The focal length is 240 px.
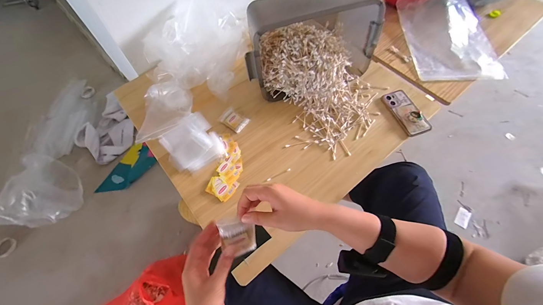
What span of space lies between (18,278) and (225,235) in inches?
54.37

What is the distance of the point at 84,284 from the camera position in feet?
3.482

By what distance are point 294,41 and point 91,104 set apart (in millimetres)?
1429

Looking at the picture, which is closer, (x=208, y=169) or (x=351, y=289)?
(x=351, y=289)

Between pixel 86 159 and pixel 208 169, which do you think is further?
pixel 86 159

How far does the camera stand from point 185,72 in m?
0.733

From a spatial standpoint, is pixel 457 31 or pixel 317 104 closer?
pixel 317 104

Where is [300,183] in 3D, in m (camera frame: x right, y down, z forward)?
(0.081, 0.088, 0.682)

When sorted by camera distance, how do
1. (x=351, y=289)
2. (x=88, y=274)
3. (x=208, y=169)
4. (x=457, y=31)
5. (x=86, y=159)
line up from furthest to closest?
(x=86, y=159)
(x=88, y=274)
(x=457, y=31)
(x=208, y=169)
(x=351, y=289)

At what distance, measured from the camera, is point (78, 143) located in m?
1.350

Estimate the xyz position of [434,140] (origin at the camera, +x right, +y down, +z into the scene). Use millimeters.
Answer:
(945, -72, 1404)

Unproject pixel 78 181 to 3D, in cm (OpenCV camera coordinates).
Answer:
(-100.8, 15.3, 125.9)

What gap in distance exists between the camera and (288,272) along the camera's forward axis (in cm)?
103.3

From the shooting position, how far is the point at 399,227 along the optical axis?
1.160ft

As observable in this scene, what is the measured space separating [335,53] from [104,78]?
1607mm

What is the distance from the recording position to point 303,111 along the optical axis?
77.3cm

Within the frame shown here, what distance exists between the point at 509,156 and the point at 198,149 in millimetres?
1749

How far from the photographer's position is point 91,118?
4.724 feet

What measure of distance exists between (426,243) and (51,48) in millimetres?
2790

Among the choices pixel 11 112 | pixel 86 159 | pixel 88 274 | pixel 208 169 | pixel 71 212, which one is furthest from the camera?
pixel 11 112

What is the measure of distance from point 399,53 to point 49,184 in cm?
162.2

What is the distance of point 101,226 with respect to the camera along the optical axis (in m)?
1.175

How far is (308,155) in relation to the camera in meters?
0.705
